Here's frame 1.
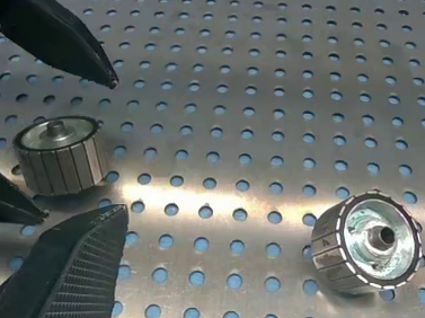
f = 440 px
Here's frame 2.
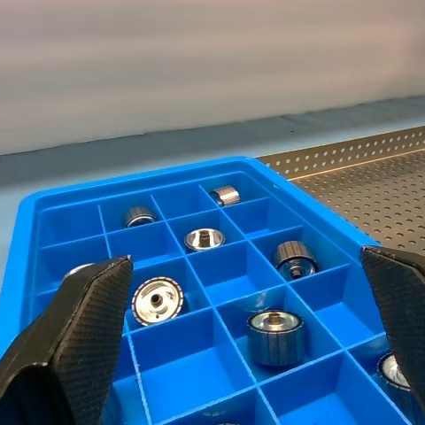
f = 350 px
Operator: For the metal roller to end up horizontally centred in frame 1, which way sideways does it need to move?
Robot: right
